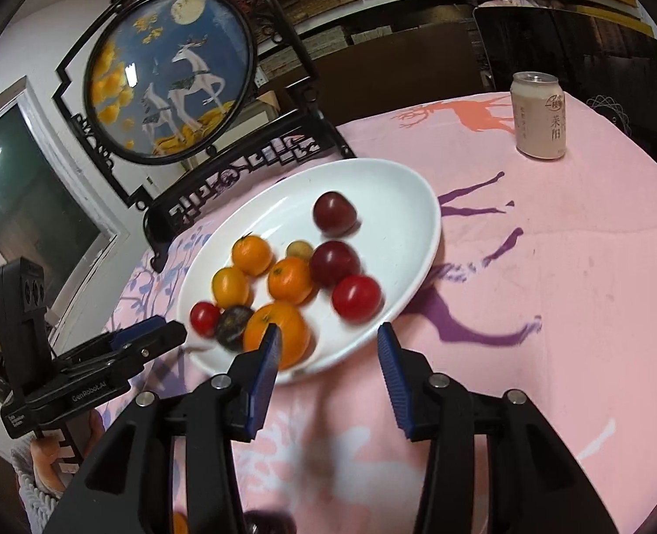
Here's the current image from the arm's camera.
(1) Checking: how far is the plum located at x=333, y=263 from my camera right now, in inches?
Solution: Approximately 7.2 in.
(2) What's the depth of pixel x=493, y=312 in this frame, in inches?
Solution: 5.7 in, roughly.
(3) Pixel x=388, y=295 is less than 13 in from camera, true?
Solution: yep
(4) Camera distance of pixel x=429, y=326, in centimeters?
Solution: Somewhere near 16.2 cm.
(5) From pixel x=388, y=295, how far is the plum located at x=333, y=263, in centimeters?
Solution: I'd say 4.3 cm.
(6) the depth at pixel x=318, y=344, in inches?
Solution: 7.0 in, roughly.
